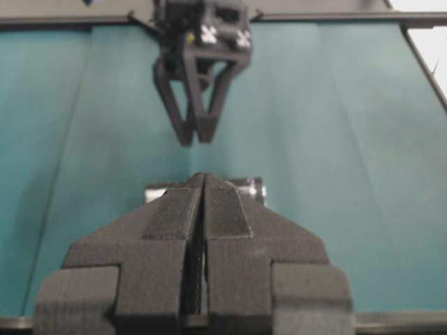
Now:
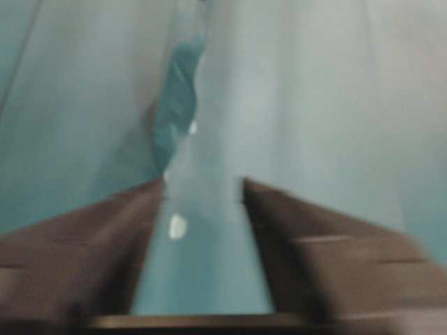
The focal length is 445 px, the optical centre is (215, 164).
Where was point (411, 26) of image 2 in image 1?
[389, 117]
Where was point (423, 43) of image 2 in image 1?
[404, 131]
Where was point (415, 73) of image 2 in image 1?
[402, 162]
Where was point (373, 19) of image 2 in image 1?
[351, 118]
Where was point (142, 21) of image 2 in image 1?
[139, 167]
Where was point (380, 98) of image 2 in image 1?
[372, 194]
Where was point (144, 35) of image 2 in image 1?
[141, 179]
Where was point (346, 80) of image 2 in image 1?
[336, 183]
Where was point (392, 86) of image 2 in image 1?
[382, 180]
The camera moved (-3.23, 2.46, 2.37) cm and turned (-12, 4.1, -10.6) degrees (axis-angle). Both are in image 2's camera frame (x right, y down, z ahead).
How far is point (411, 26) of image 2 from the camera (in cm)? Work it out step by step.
Same point in image 1: (389, 117)
Lens distortion: small
With the camera's turn undone = (389, 117) rotated by (12, -4.1, 10.6) degrees = (373, 53)
Shift in x = 373 - 411 = -38 px
Pixels from centre = 373 - 215 = 158 px
Depth = (focal length · move right - pixels from centre · move ahead) / shift = (445 · (-3.23) - 158 · 2.37) / (-38) = (-1437.35 - 374.46) / (-38) = -1811.81 / (-38) = 47.7 cm
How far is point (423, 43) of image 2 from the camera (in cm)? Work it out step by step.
Same point in image 1: (404, 131)
Lens distortion: small
With the camera's turn undone = (404, 131) rotated by (12, -4.1, 10.6) degrees = (384, 70)
Shift in x = 384 - 423 = -39 px
Pixels from centre = 384 - 215 = 169 px
Depth = (focal length · move right - pixels from centre · move ahead) / shift = (445 · (-3.23) - 169 · 2.37) / (-39) = (-1437.35 - 400.53) / (-39) = -1837.88 / (-39) = 47.1 cm
